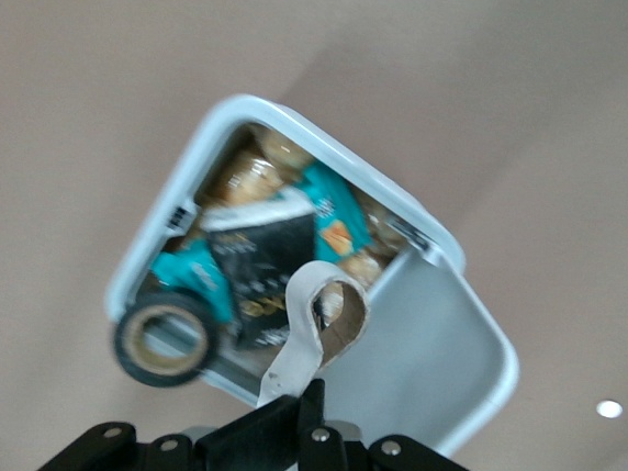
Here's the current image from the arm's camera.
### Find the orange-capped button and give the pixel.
no orange-capped button visible

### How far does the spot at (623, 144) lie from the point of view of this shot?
302mm

